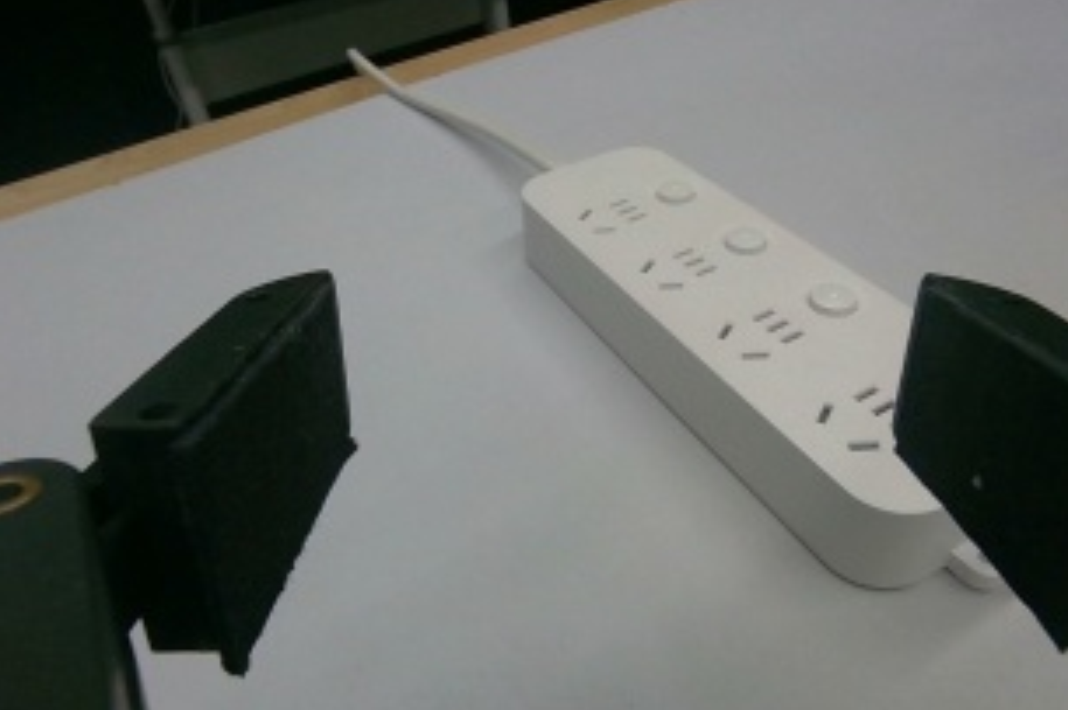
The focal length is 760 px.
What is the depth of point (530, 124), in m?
0.428
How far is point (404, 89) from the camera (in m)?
0.463
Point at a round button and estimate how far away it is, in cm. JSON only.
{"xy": [831, 295], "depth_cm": 23.8}
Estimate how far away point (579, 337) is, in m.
0.283
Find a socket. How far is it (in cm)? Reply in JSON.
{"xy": [754, 330], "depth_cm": 23.1}
